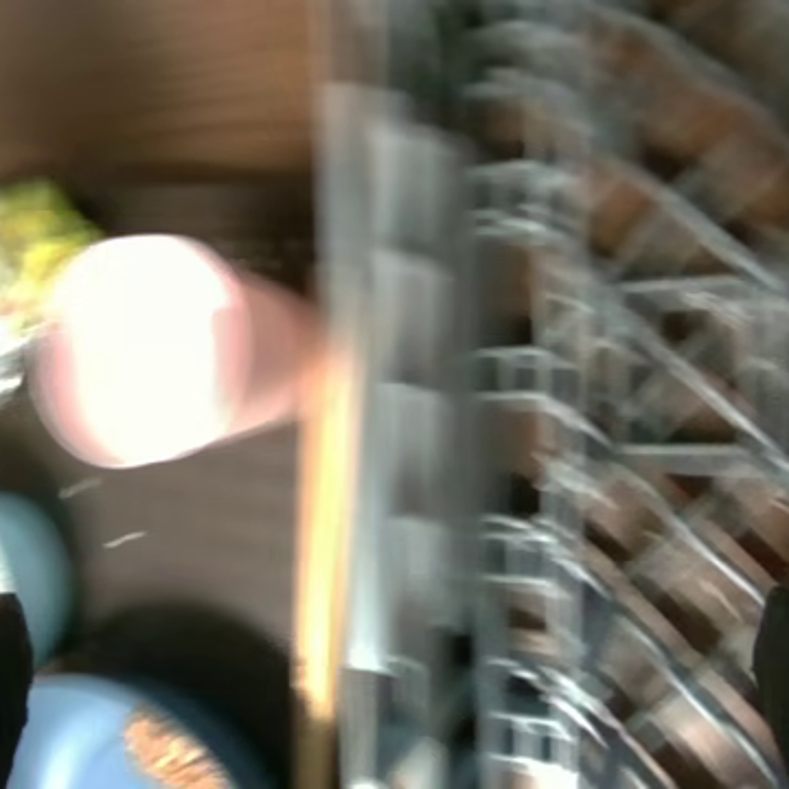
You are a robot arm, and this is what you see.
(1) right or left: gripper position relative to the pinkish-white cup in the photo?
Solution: right
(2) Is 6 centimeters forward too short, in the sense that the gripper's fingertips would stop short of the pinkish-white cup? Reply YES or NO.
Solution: YES
